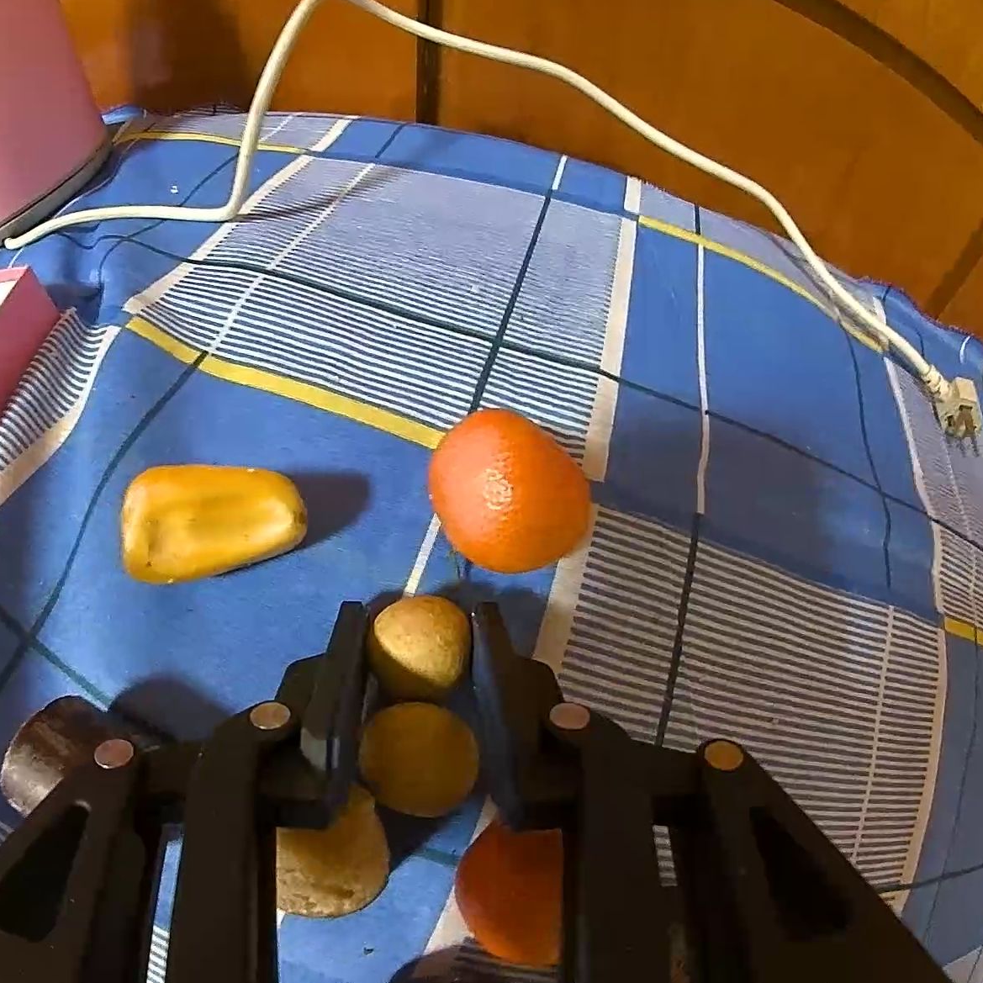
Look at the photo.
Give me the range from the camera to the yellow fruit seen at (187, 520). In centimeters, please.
Roughly 11.2 cm.
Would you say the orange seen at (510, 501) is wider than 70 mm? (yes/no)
No.
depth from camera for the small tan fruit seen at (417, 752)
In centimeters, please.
9.5 cm from the camera.
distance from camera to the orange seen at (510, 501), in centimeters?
Roughly 11.2 cm from the viewpoint.
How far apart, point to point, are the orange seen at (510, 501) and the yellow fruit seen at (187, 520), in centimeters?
7.4 cm
